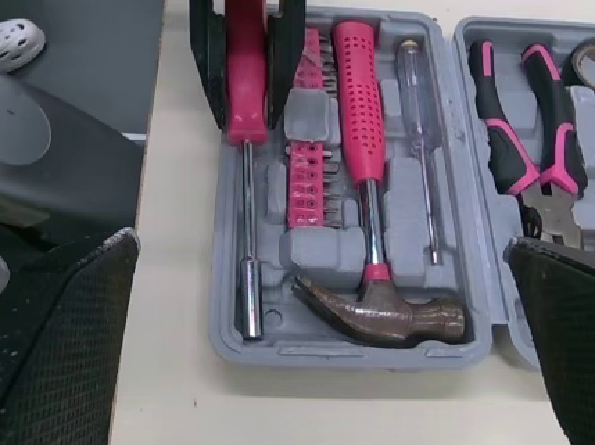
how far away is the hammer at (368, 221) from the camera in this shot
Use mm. The hammer at (368, 221) sits about 256 millimetres away.
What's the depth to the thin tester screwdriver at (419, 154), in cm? Its depth is about 28 centimetres.
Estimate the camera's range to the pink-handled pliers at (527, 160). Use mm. Roughly 271 millimetres.
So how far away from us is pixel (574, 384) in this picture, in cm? About 8 centimetres.
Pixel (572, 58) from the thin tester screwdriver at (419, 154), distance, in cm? approx 12 centimetres
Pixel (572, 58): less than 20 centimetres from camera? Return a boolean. False
